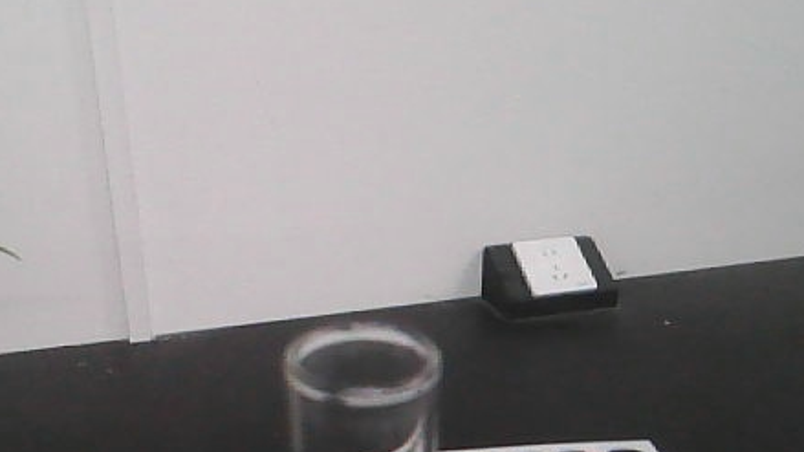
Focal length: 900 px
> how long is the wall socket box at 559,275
close to 15.3cm
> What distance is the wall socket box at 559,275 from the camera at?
Estimated at 111.2cm.
